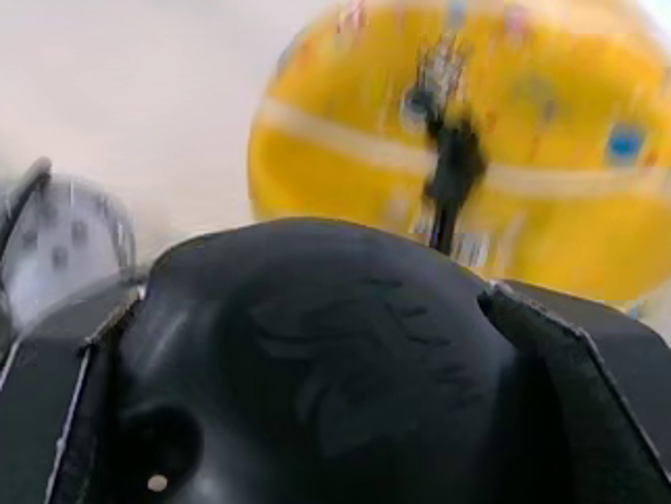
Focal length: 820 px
### The spot at <642, 84> — depth? No need to be exact. Answer in a sentence.
The camera is 267 mm from the spot at <642, 84>.

### What distance is the spot at <244, 492> from the camera at? No need to be exact. Answer in a sentence.
The spot at <244, 492> sits about 68 mm away.

### Who's closer to the camera, the spot at <446, 378> or the spot at <511, 167>? Tell me briefly.
Closer: the spot at <446, 378>

